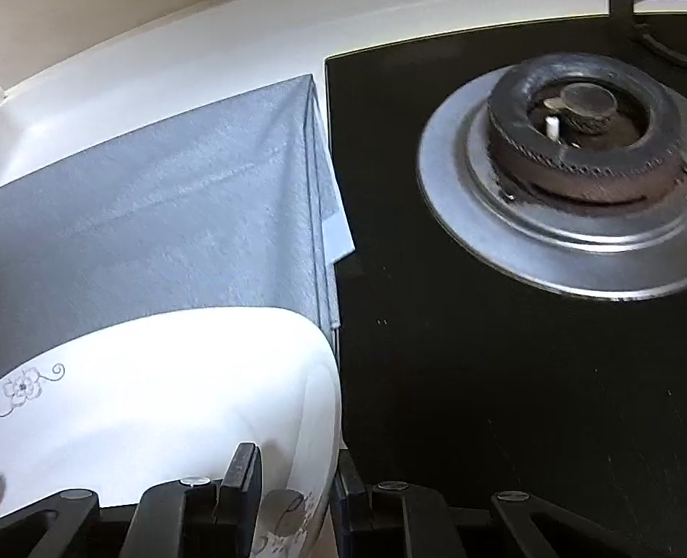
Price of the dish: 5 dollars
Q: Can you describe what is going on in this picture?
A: A black two-part gripper is holding the rim of a white dish with a small floral pattern. Behind the dish is a folded grey-blue cloth on a white surface. To the right is a black stovetop with a round gas burner.
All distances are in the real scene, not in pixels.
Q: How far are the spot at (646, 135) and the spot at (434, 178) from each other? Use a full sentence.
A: The 3D distance between the spot at (646, 135) and the spot at (434, 178) comes to 12.9 cm.
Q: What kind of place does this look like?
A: It looks like a kitchen counter beside a gas stove.
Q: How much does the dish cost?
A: 5 dollars
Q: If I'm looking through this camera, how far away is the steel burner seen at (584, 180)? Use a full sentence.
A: From the viewpoint of this photo, the steel burner seen at (584, 180) is 25.7 cm away.
